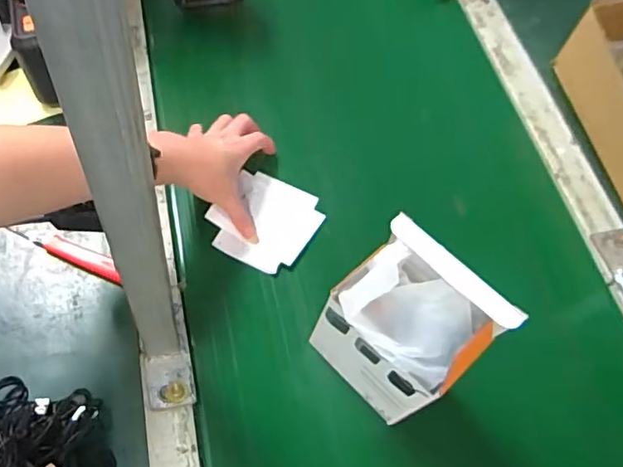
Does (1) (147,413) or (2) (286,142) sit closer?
(1) (147,413)

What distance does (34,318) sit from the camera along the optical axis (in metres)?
0.45

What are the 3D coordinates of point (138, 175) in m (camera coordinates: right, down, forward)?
(-0.078, -0.026, 0.234)

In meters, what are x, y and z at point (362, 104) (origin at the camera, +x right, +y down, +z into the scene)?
(0.062, -0.172, 0.759)

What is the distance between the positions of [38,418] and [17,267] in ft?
0.48

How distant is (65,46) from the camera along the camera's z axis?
17.2cm

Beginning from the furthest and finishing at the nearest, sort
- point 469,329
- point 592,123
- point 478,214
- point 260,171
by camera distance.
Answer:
1. point 478,214
2. point 592,123
3. point 260,171
4. point 469,329

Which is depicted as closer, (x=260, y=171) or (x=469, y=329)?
(x=469, y=329)

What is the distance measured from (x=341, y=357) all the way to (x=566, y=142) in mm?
361

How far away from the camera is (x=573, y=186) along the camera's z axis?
606 millimetres

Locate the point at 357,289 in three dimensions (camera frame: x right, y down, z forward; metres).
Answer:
(0.028, 0.038, 0.372)

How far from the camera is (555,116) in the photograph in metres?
0.66

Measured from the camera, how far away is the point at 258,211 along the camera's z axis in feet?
1.78

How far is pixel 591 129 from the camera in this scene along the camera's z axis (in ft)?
2.09

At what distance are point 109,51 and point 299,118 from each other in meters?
0.60

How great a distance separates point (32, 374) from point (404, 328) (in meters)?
0.30

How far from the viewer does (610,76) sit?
61.8 cm

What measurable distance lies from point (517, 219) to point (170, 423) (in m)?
0.51

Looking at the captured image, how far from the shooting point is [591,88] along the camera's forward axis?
0.63 meters

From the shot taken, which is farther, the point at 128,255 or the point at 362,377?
the point at 362,377

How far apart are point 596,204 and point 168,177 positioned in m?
0.43

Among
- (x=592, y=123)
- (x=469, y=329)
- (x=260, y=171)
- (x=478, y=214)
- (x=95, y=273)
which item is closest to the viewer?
(x=469, y=329)

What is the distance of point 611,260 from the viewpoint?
0.56 meters
